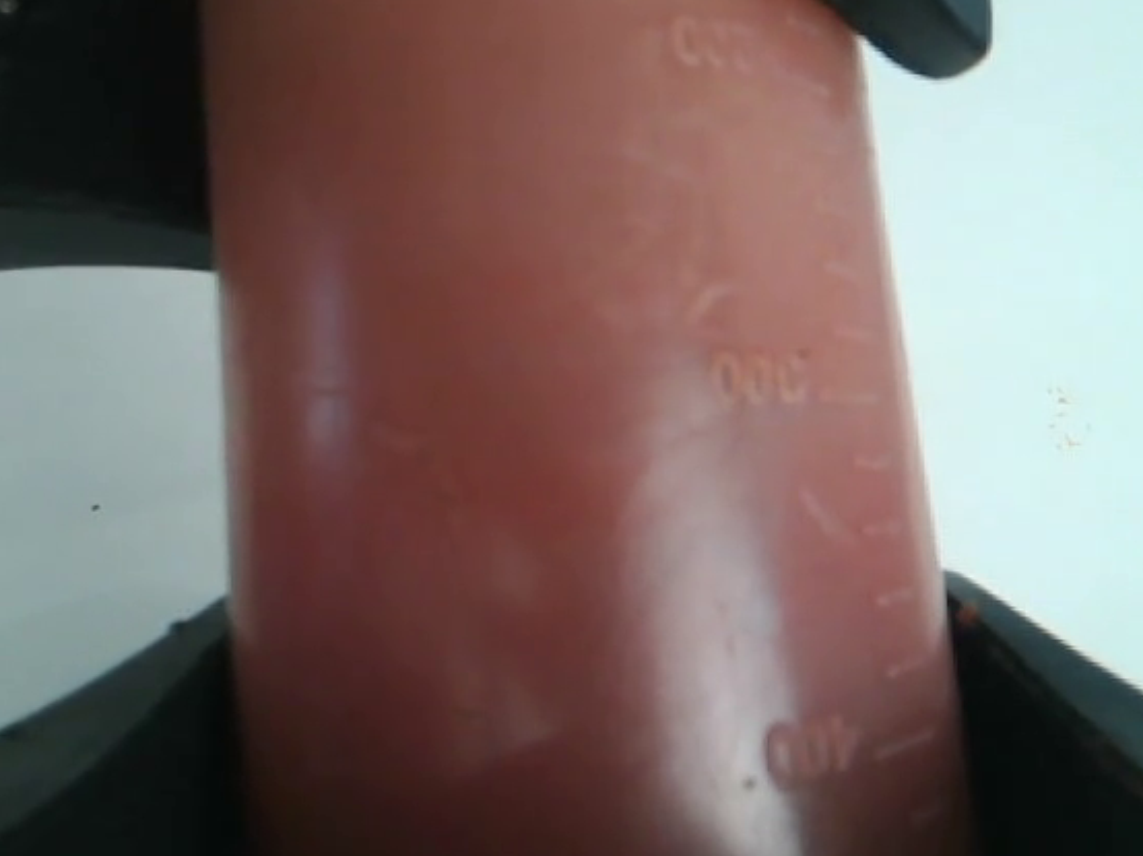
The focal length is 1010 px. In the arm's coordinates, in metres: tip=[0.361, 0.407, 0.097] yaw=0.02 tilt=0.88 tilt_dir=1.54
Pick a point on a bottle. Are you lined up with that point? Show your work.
Bottle: pixel (566, 483)
Where the gripper would land, going straight down: (595, 683)
Error right in the image ≈ -0.007 m
Error up in the image ≈ 0.000 m
Image right, in the arm's axes = (cos(yaw), sin(yaw)) = (cos(0.02), sin(0.02)) = (1.000, 0.020)
Image up, in the arm's axes = (-sin(yaw), cos(yaw)) = (-0.020, 1.000)
Move = error right · image right + error up · image up = -0.007 · (1.000, 0.020) + 0.000 · (-0.020, 1.000) = (-0.007, 0.000) m
Goal = tip + move = (0.361, 0.407) + (-0.007, 0.000) = (0.354, 0.407) m
Length of the move = √((-0.007)² + 0.000²) = 0.007 m
Lined up (within 0.02 m)? 0.007 < 0.02, so yes
